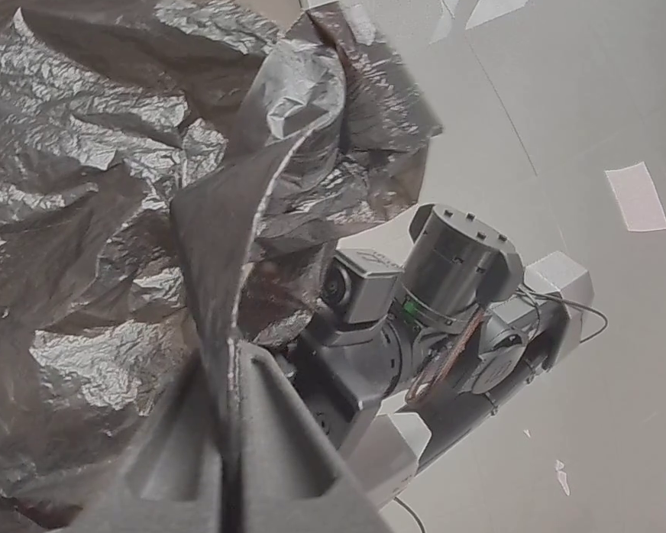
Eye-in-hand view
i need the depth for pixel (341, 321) The depth is 20.1 centimetres.
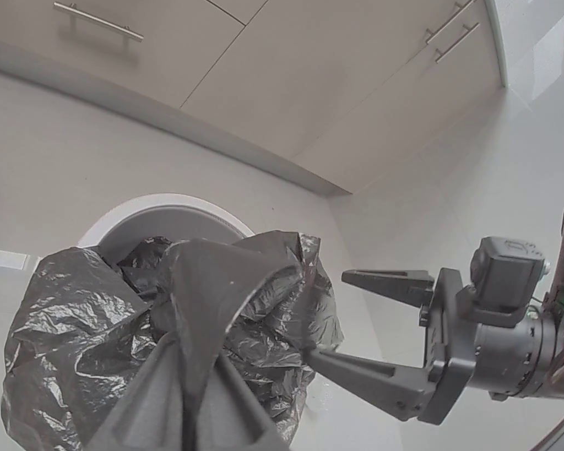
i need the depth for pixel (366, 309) The depth is 103.7 centimetres.
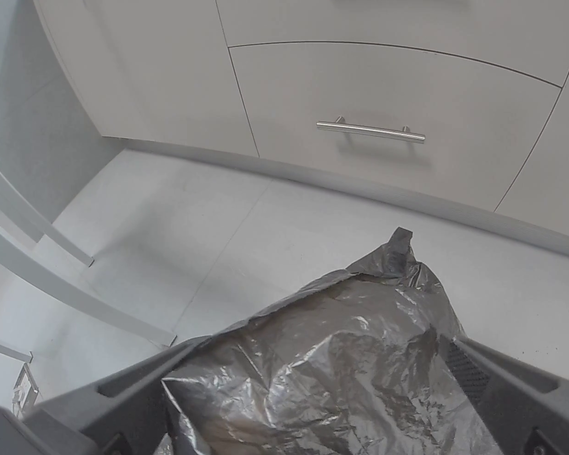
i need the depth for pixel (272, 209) The depth is 55.2 centimetres.
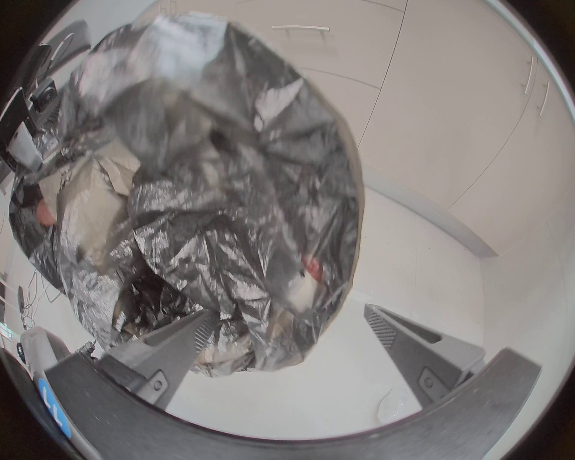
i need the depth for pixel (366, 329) The depth is 30.0 centimetres.
